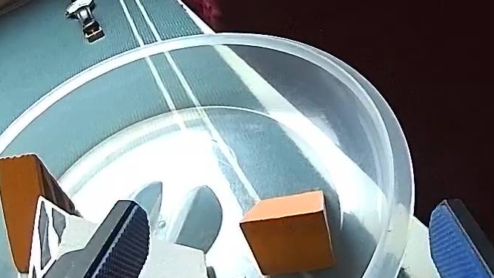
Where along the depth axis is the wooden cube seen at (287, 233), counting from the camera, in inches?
6.2 inches.
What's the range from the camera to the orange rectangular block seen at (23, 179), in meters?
0.193 meters.
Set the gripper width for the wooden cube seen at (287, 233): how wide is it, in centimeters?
3.0 centimeters.
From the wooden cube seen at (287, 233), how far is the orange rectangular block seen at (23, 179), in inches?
5.3 inches.
